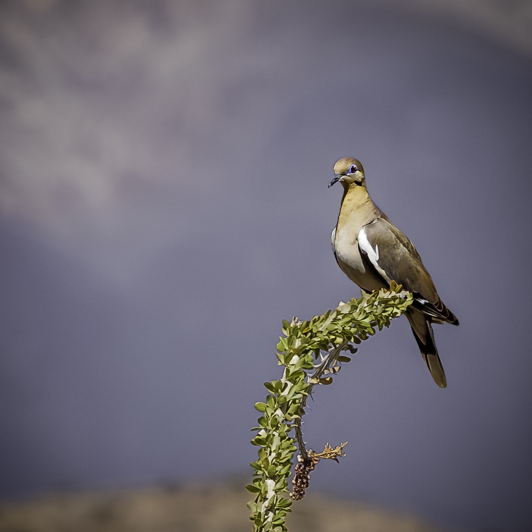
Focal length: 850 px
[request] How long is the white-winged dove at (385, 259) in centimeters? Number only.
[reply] 26.5
